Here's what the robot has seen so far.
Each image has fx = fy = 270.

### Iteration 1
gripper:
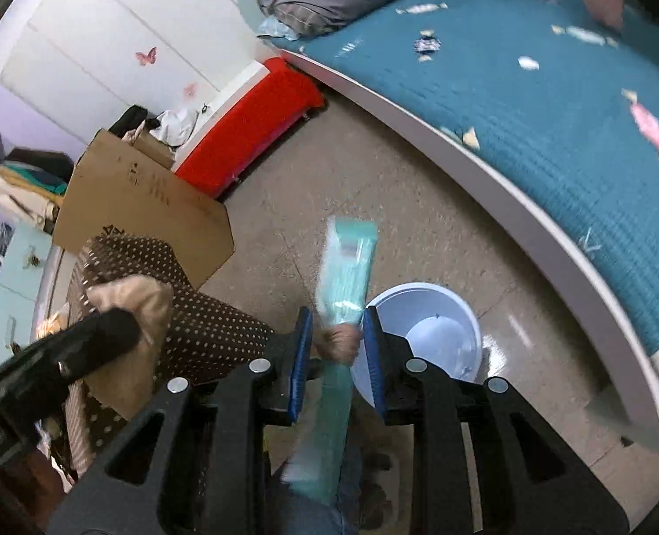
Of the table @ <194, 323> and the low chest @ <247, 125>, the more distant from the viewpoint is the low chest.
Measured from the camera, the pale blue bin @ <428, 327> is 25.6 in away.
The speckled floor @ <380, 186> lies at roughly 35.7 in from the camera.
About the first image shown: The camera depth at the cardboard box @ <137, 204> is 33.0 in.

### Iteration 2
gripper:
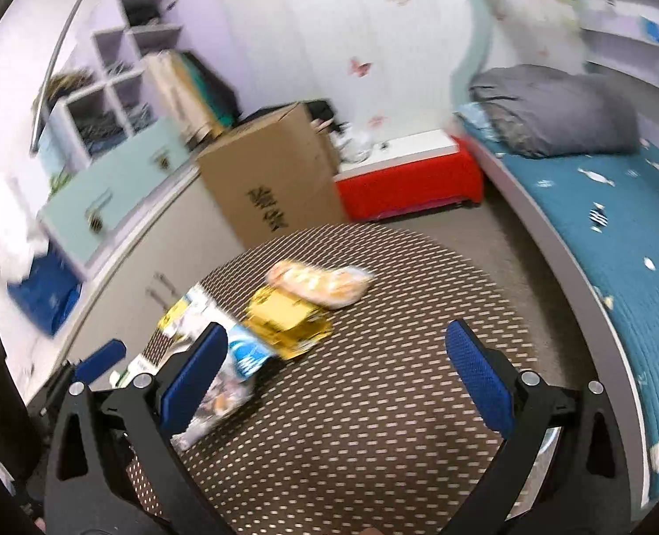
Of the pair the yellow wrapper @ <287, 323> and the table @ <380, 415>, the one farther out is the yellow wrapper.

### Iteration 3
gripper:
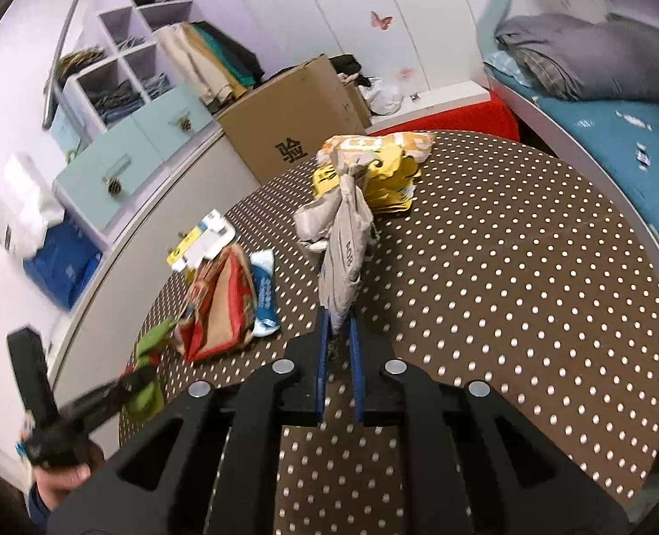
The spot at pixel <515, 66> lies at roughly 31.0 in from the camera.
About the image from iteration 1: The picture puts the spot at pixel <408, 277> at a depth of 29.9 in.

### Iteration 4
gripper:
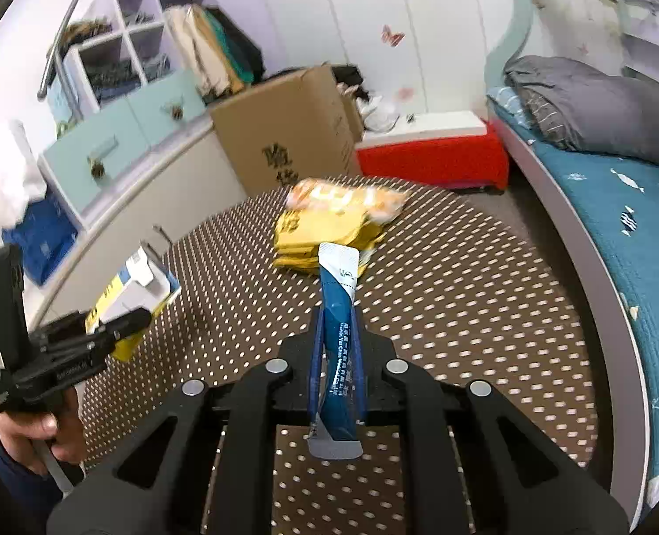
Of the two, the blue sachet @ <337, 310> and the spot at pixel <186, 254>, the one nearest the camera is the blue sachet @ <337, 310>.
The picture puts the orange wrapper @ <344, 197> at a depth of 10.6 in.
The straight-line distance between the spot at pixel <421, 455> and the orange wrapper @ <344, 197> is 9.8 in.
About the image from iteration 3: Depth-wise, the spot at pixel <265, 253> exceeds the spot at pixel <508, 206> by 3.9 in.
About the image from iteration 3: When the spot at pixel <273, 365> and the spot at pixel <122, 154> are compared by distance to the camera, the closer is the spot at pixel <273, 365>.
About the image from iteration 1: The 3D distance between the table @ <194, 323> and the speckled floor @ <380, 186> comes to 31.4 in.
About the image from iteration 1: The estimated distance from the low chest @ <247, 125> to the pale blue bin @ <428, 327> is 45.1 in.
